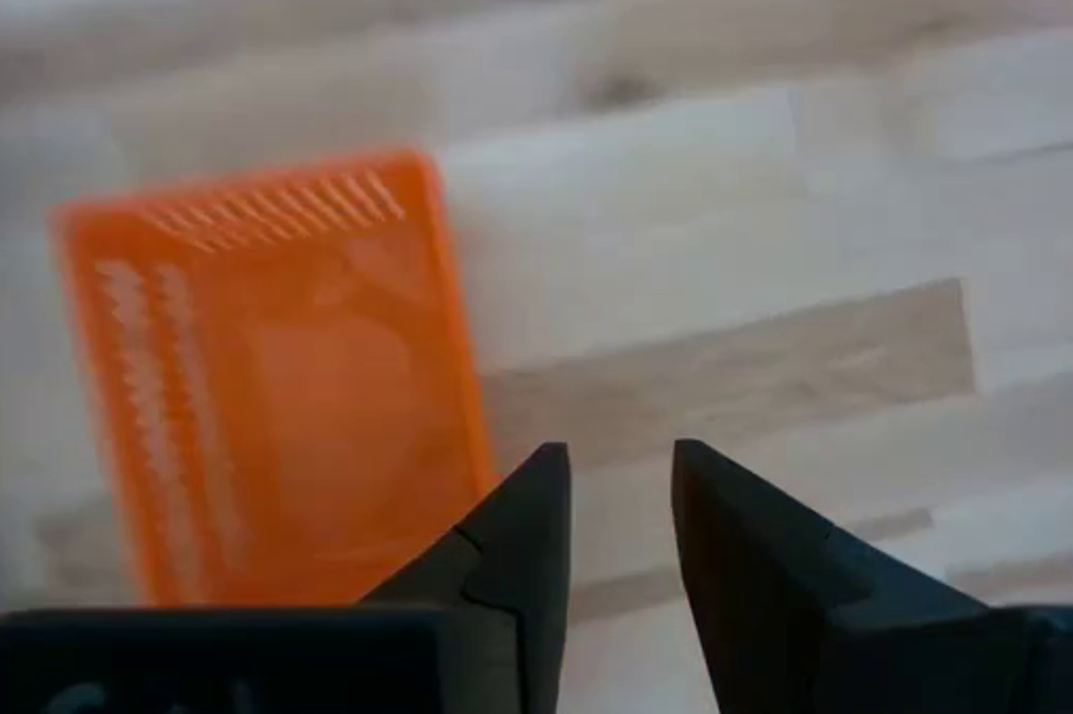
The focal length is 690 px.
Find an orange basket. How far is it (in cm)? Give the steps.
Location: (266, 302)
Edges: (104, 424), (469, 356)
Span in pixels = sqrt((469 - 104)**2 + (424 - 356)**2) = 371 px
Physical span ~ 13.7 cm
Distance = focal length * physical span / span in pixels = 690 * 13.7 / 371 = 25.5 cm
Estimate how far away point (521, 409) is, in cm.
26.4
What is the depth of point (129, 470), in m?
0.25
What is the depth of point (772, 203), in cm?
26.3
